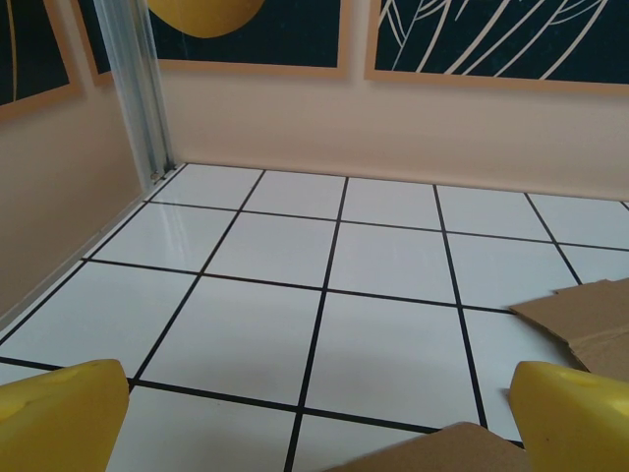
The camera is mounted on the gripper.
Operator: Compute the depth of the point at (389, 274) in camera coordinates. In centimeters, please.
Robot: The range from the camera to the point at (389, 274) is 31.1 cm.
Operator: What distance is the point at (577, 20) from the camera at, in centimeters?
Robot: From the viewpoint of this photo, the point at (577, 20) is 37.4 cm away.
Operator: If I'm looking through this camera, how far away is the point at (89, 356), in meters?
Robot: The distance from the camera to the point at (89, 356) is 0.241 m.
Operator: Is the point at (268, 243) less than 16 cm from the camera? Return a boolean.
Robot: False
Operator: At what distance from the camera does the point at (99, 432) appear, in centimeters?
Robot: The estimated depth of the point at (99, 432) from the camera is 8.4 cm.
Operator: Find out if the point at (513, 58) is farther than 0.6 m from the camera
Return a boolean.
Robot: False
